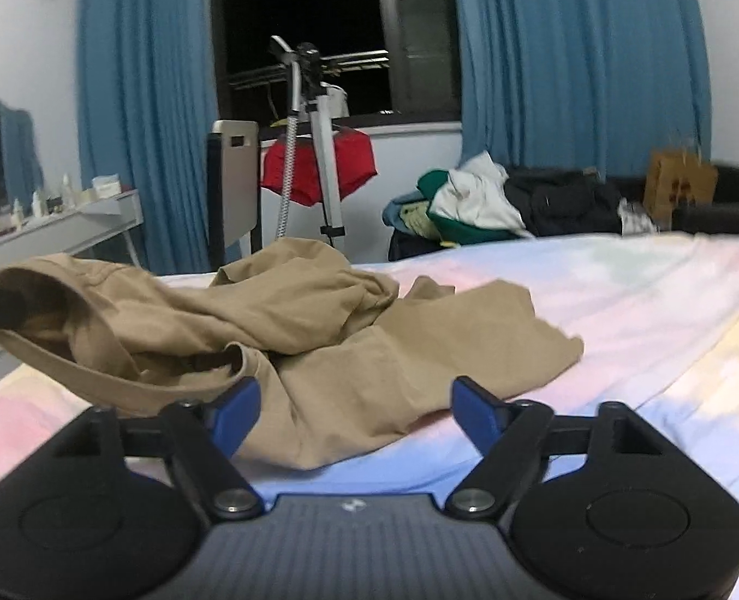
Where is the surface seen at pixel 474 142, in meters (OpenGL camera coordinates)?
(0.439, 0.653, -1.561)

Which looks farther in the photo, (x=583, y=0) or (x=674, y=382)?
(x=583, y=0)

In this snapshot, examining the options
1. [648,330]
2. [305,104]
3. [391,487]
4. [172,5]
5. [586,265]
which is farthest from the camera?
[172,5]

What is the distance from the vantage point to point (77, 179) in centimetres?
169.8

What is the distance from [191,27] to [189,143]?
61.5 cm

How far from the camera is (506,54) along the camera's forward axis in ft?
4.539

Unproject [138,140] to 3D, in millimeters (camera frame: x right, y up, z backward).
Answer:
(-1194, 827, -1740)

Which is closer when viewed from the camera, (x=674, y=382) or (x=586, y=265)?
(x=674, y=382)

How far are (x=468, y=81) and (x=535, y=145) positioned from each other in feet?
1.283

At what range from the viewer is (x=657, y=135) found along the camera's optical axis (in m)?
1.391

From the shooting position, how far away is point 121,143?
5.710 feet

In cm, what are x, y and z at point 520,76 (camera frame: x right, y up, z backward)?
(63.3, 92.2, -141.1)

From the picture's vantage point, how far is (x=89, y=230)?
4.568ft

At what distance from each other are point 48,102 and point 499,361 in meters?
2.313

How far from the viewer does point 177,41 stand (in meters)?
1.554

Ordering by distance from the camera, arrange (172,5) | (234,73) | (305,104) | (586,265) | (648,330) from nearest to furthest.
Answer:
(648,330)
(586,265)
(305,104)
(172,5)
(234,73)

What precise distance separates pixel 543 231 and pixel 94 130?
2.217 metres

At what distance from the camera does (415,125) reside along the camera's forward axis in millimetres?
1626

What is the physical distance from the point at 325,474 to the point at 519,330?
7.96 inches

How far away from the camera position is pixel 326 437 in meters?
0.239

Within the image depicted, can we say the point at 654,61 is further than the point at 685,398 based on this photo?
Yes

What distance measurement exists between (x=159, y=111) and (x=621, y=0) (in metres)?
2.311

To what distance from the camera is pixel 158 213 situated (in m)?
1.874
